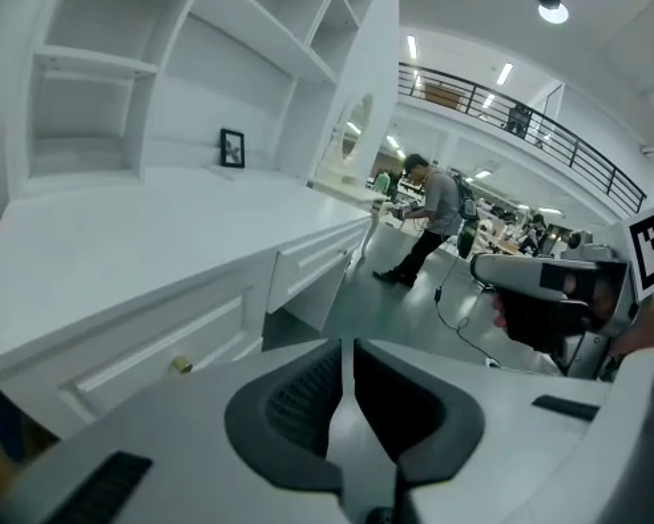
**Is the spot at (217, 230) nearer than 20cm to the camera or not?
A. No
B. Yes**
A. No

**Is the spot at (472, 71) nearer than 700cm to the camera or not?
A. Yes
B. No**
A. Yes

**Is the spot at (208, 229) nearer than 10cm to the camera or not?
A. No
B. Yes**
A. No

**Is the spot at (342, 270) nearer than 200cm to the camera or not?
A. Yes
B. No**
A. Yes

**Is the spot at (398, 301) nearer than 100cm to the camera or not?
A. No
B. Yes**
A. No

**Is the spot at (364, 79) nearer than 300cm to the camera or not?
A. No
B. Yes**
B. Yes

**Based on this photo, what's the distance between the spot at (342, 270) and the spot at (245, 91)?
A. 93cm
B. 45cm
C. 11cm
D. 22cm**
A. 93cm

**Need depth of the spot at (245, 91) from the camera.
A. 65cm
B. 107cm
C. 24cm
D. 40cm**
A. 65cm

